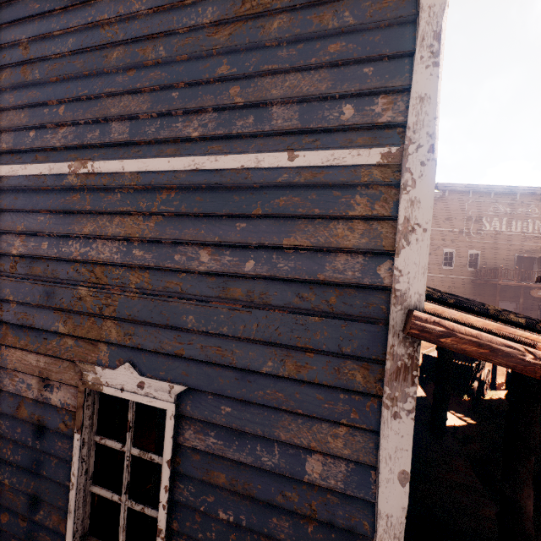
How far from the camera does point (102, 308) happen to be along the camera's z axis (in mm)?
2252

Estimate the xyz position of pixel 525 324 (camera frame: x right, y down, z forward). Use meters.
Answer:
(1.38, 0.29, 1.47)

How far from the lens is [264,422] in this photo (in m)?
1.84

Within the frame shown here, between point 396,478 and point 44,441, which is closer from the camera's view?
point 396,478

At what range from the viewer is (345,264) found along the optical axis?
1.72 metres

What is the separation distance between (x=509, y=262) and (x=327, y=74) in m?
28.8

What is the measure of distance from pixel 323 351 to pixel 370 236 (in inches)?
31.0

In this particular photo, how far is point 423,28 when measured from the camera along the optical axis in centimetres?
159

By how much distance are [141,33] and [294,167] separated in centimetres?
177

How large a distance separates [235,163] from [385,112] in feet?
3.34

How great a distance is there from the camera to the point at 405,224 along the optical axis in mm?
1602

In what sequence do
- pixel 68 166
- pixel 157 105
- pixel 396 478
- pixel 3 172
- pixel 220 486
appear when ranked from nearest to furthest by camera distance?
pixel 396 478 < pixel 220 486 < pixel 157 105 < pixel 68 166 < pixel 3 172

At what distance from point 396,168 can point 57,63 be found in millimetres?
3119

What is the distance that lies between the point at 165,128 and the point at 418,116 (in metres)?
1.79

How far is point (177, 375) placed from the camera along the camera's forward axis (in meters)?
2.04

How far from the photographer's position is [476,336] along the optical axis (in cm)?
137

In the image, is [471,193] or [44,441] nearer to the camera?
[44,441]

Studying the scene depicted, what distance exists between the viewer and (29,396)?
2.47m

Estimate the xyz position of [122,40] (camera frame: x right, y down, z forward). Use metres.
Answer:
(-1.23, -1.91, 2.25)

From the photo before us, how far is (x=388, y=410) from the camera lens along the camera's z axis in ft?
5.27

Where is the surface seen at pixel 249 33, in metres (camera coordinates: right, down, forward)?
(-0.15, -1.69, 1.93)

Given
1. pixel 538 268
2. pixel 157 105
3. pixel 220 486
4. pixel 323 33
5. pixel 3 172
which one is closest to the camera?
pixel 323 33

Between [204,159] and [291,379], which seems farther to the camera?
[204,159]
